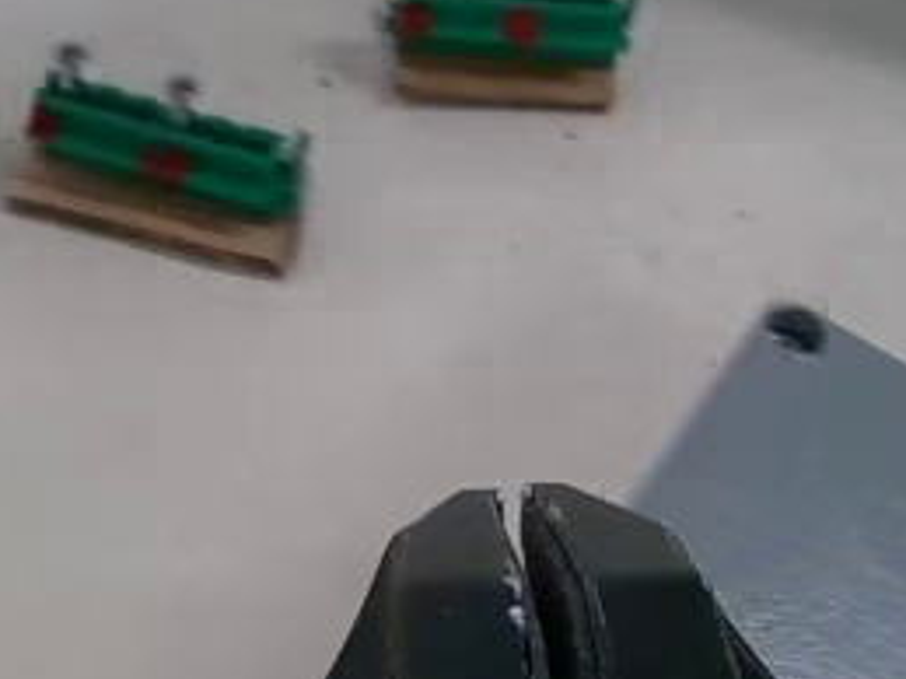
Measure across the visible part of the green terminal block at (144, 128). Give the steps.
Physical span ≈ 4.8 cm
Endpoints: (35, 95), (303, 176)
Apparent span = √((303 − 35)² + (176 − 95)²) = 280 px
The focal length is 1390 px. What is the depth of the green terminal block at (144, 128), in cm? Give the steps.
Depth = focal length × physical span / apparent span = 1390 × 4.8 / 280 = 23.8 cm
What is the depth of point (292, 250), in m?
0.245
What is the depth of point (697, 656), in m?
0.072
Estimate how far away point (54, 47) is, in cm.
27.2
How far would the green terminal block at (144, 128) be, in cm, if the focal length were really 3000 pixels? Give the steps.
Depth = focal length × physical span / apparent span = 3000 × 4.8 / 280 = 51.4 cm
